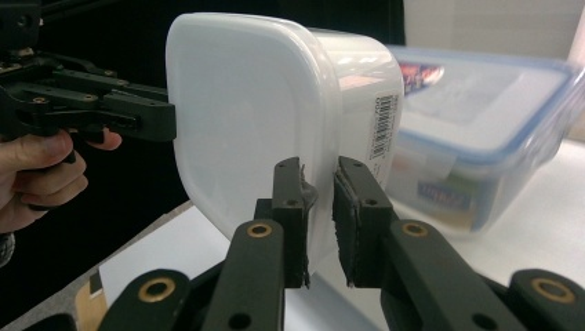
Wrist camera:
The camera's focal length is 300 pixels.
Prompt: How far apart are the surface at (155, 31) and the surface at (195, 181) in real space, point to point in inches?
Response: 42.4 inches

Prompt: Of the surface at (209, 265) and the surface at (204, 77), which sits deeper in the scene?
Response: the surface at (209, 265)

Prompt: Between the surface at (450, 98) and the surface at (209, 265), what's the distance in inches?
Response: 16.4 inches

Prompt: Of the surface at (155, 31) and the surface at (512, 222), which sits deeper in the scene?
Response: the surface at (155, 31)

